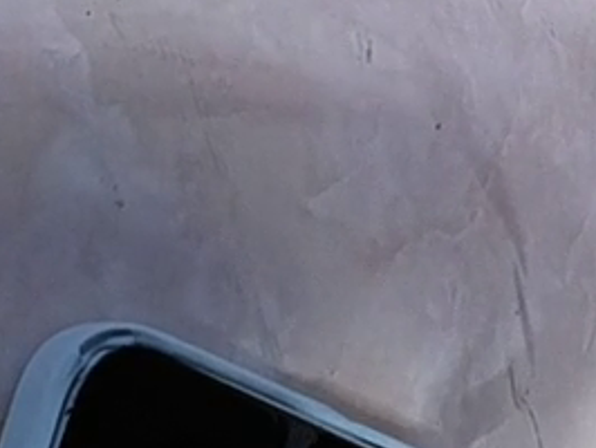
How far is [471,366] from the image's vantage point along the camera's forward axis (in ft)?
0.677

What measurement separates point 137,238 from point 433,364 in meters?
0.092

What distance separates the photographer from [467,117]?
0.214 metres

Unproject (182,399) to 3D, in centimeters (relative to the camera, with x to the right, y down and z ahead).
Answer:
(-1.9, 2.8, 12.5)

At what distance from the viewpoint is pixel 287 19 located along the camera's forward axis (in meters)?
0.165

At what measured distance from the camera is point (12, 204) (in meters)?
0.117

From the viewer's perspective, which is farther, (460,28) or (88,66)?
(460,28)

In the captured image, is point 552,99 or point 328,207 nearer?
point 328,207

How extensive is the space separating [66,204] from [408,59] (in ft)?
0.342

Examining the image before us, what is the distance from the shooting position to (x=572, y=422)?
0.252 metres

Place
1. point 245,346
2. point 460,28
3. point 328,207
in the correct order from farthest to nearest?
point 460,28
point 328,207
point 245,346

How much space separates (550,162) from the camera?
0.250 metres

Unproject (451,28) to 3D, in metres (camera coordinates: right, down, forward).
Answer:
(0.043, -0.054, 0.212)

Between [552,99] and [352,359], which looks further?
[552,99]

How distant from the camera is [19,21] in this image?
0.119 meters

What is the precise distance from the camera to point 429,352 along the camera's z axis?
0.630ft

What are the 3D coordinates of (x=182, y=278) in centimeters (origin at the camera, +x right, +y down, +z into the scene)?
(-2.0, 1.0, 13.9)

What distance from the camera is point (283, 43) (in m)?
0.163

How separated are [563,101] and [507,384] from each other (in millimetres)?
103

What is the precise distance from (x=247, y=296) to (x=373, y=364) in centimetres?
4.1

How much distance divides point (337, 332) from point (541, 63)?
135mm

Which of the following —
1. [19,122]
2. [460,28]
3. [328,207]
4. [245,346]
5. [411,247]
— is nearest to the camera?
[19,122]

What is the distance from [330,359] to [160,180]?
0.056m
